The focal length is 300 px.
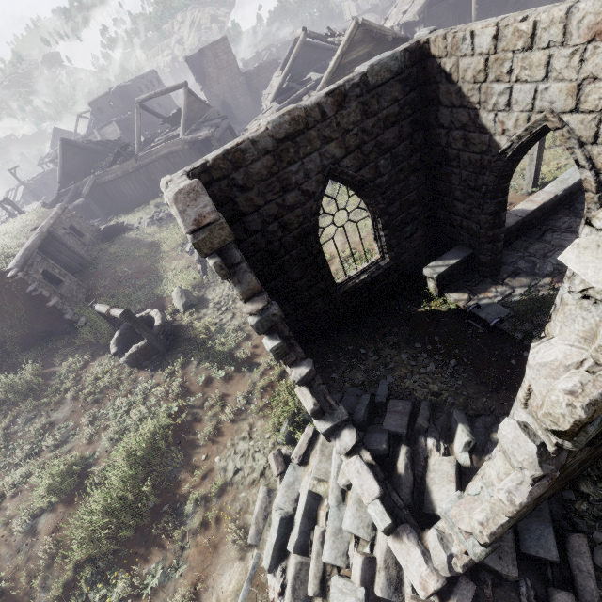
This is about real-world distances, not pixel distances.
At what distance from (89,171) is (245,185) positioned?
28.8 m

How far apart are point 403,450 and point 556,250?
6.74 m

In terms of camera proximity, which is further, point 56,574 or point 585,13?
point 56,574

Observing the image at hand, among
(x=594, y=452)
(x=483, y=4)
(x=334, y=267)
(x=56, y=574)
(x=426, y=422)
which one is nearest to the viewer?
(x=594, y=452)

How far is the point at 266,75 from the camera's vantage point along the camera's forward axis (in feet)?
143

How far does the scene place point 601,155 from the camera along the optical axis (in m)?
4.38

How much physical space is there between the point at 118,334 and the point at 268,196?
776cm

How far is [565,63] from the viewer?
4152 mm

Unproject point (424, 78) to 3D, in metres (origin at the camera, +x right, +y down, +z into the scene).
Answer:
(2.53, -4.56, 6.17)

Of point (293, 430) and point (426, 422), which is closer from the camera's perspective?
point (426, 422)

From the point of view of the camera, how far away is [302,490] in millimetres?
5207

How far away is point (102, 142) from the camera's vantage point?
29.9 meters

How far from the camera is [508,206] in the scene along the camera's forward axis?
10453mm

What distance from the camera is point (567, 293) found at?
180cm

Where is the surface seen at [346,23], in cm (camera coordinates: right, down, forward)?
(815, -4966, 5378)

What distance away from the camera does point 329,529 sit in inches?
180

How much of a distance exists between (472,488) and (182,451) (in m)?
6.21

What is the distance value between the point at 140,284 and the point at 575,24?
15.0 meters

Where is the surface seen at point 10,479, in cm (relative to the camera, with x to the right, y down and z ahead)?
(-707, 434, 734)

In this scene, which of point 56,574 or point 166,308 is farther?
point 166,308

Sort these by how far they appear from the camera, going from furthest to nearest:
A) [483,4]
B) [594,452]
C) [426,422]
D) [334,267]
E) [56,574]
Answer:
1. [483,4]
2. [334,267]
3. [56,574]
4. [426,422]
5. [594,452]

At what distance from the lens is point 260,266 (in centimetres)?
678

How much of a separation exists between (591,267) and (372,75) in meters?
5.85
